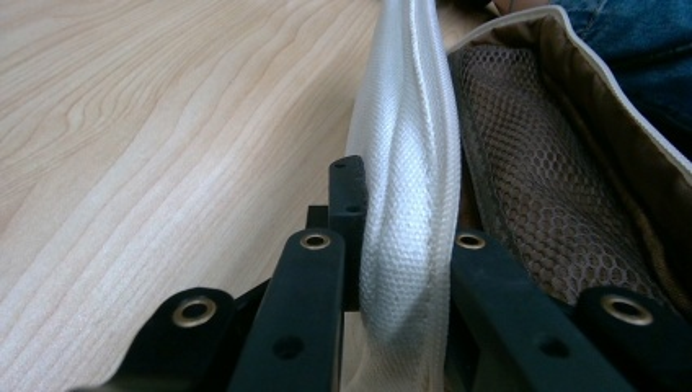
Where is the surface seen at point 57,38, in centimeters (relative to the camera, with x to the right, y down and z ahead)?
(-18.2, -10.0, 22.3)

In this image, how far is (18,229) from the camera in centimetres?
15.3

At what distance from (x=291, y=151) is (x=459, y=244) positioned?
0.15 metres

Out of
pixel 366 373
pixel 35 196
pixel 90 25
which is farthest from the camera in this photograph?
pixel 90 25

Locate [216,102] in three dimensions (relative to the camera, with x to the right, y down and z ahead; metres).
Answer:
(-0.082, -0.060, 0.225)

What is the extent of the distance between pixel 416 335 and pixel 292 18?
29.7 centimetres

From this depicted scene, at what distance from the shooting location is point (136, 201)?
174 mm

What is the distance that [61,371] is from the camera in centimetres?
13.0

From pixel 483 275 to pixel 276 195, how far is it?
0.14m

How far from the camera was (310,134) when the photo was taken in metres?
0.23

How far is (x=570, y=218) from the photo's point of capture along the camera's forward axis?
139mm

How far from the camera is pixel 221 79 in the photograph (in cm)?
23.9

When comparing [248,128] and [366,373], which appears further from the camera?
[248,128]

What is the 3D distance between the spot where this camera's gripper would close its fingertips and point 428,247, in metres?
0.03

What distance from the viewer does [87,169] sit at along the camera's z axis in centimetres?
17.7

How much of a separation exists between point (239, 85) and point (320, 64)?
70mm

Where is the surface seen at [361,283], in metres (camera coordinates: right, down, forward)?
(0.004, 0.021, 0.083)

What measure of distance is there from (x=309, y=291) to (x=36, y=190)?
0.17 meters

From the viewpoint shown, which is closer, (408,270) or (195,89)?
(408,270)

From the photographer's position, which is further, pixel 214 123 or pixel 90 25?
pixel 90 25

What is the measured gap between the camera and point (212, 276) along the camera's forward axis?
16.3 centimetres

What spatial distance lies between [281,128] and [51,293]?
142 mm

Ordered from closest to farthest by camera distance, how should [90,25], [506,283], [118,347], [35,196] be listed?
[506,283], [118,347], [35,196], [90,25]

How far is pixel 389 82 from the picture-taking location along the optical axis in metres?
0.10

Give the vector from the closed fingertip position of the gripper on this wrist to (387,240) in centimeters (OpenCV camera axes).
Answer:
(-0.1, 0.4, -3.1)

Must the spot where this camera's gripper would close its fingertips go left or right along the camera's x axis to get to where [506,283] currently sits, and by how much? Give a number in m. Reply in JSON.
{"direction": "right", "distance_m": 0.020}

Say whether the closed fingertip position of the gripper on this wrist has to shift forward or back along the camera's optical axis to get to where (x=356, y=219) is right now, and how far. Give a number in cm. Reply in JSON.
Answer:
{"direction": "back", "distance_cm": 2.8}
